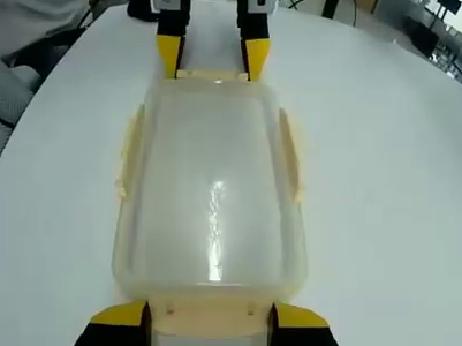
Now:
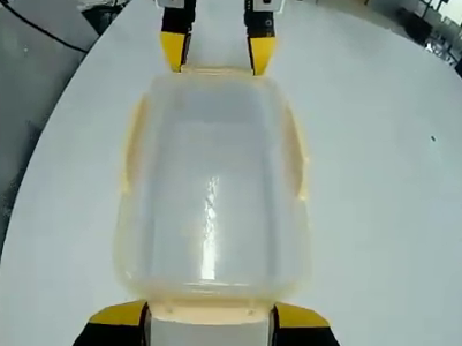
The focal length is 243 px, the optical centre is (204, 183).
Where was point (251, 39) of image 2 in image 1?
moved
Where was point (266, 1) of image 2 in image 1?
moved
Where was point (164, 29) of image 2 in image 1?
moved
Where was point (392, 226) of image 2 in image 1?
out of view
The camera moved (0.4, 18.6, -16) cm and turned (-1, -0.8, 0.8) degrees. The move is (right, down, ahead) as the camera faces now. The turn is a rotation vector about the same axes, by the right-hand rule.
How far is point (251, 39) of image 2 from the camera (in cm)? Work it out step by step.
In image 1: it moved, so can't triangulate
Depth by eye ≈ 17.0 cm
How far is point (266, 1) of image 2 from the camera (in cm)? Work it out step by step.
In image 1: it moved, so can't triangulate
Depth by eye ≈ 14.5 cm
